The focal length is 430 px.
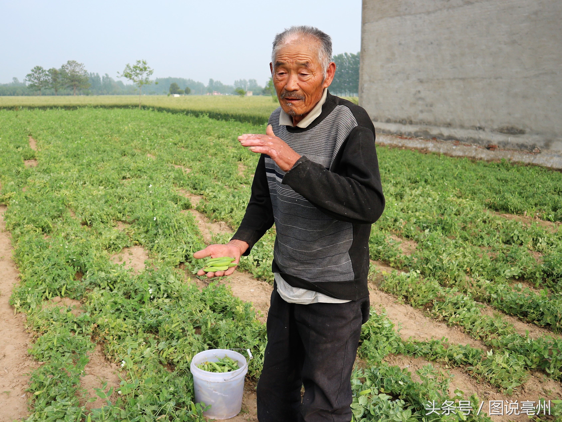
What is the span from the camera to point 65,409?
9.39 ft

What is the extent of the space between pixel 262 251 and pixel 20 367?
2.91m

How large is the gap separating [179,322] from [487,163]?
11.3 meters

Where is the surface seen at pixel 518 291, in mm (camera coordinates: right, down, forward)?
(2706, 912, 4887)

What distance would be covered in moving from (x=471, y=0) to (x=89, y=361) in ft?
45.1

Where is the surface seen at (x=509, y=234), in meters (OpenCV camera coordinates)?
(3.40, 0.35, 6.39)

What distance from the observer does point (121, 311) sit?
4.11m

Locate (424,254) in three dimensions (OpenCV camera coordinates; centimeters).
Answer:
(185, 56, 551)

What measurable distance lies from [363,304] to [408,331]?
91.8 inches

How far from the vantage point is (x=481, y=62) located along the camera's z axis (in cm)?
1266

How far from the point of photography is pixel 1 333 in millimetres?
4023

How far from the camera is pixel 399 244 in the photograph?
6129 millimetres

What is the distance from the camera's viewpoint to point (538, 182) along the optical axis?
9516 mm

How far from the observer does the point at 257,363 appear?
3430 millimetres

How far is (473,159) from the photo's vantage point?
13.1m

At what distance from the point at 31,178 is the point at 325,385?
919 centimetres

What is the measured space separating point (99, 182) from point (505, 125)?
11.0 meters

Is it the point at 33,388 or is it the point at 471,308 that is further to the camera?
the point at 471,308

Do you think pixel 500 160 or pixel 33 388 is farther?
pixel 500 160

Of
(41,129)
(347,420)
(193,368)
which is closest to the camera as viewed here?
(347,420)

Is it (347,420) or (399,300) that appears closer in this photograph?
(347,420)

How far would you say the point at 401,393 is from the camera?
317 cm

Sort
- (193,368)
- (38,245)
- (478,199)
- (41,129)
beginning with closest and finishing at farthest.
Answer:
(193,368), (38,245), (478,199), (41,129)
